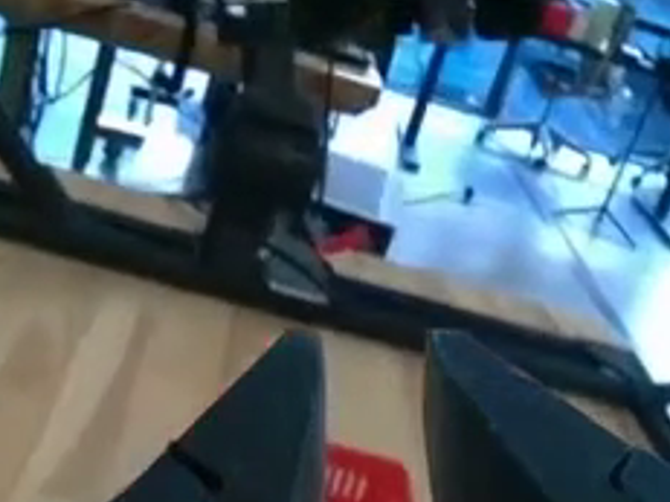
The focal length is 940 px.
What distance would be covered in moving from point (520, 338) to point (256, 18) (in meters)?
0.439

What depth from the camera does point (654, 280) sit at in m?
4.073

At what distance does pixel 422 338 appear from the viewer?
79.8cm

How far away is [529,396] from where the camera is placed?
88 millimetres

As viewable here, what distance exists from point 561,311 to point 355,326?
259mm

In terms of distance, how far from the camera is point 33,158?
2.417 ft

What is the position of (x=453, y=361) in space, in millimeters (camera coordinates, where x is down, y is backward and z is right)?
(11, -98, 12)

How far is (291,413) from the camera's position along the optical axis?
0.274 feet

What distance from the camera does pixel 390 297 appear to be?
2.754 ft

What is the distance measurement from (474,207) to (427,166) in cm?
40.6

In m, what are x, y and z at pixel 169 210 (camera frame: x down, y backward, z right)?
(-0.038, -0.879, -0.154)

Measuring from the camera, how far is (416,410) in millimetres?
703

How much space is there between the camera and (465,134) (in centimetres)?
457.9

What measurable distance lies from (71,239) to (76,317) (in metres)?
0.102

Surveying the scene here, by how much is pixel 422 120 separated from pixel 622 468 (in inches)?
177.44

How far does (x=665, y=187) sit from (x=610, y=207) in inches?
10.95

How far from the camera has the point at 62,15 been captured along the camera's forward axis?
1648mm

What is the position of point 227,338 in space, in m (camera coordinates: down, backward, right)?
(0.065, -0.717, -0.081)
